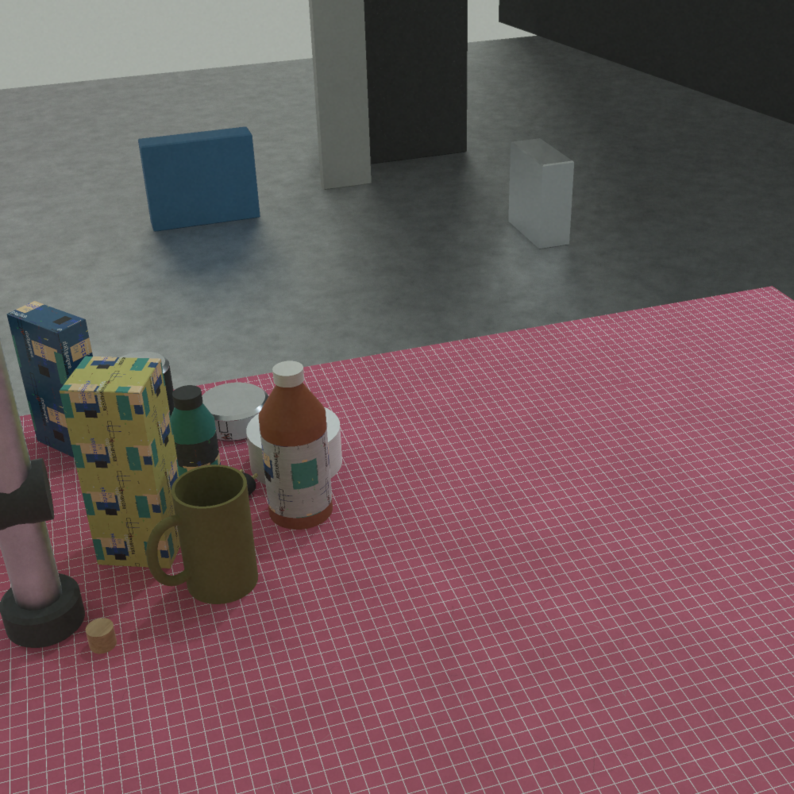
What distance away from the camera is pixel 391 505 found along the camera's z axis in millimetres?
1123

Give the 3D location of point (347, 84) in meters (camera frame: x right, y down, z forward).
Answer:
(-0.169, -1.062, 3.600)

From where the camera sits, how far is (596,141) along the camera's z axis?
4.150m

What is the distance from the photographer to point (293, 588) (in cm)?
101.4

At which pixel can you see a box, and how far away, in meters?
(48, 364), 1.159 meters

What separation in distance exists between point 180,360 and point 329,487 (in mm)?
1689

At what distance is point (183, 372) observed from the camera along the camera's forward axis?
264.9cm

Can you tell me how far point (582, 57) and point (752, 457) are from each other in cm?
453.3

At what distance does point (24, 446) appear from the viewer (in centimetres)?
88.0

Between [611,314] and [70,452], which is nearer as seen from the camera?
[70,452]

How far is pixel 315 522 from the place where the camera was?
1094 millimetres

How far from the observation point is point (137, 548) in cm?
103.4

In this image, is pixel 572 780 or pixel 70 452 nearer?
pixel 572 780

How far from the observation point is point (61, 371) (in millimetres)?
1150

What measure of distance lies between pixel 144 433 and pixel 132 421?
0.051ft

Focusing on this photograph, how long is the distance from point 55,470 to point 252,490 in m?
0.238

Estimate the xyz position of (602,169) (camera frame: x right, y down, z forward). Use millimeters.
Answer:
(749, -831, 3869)

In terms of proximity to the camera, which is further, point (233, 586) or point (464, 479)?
point (464, 479)
